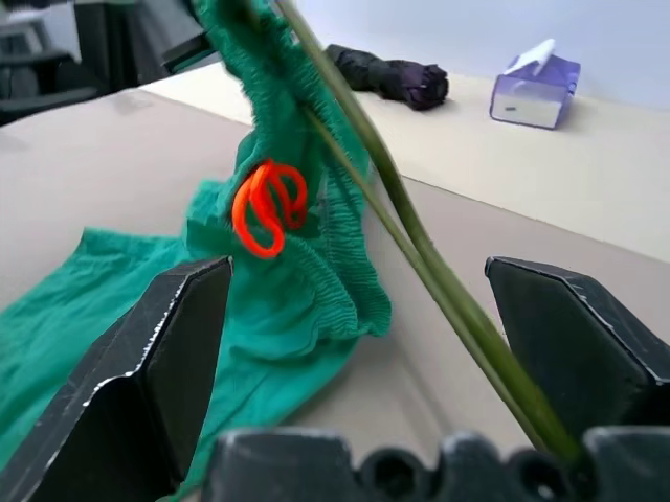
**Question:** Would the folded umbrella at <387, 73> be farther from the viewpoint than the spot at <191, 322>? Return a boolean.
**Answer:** True

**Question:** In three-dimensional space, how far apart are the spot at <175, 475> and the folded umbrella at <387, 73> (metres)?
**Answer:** 0.646 m

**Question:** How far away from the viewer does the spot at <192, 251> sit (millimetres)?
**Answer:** 272 mm

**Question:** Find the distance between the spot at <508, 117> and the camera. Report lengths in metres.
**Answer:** 0.571 m

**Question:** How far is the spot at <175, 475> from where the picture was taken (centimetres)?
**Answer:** 6.5 cm

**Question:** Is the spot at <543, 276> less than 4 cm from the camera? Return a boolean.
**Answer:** False

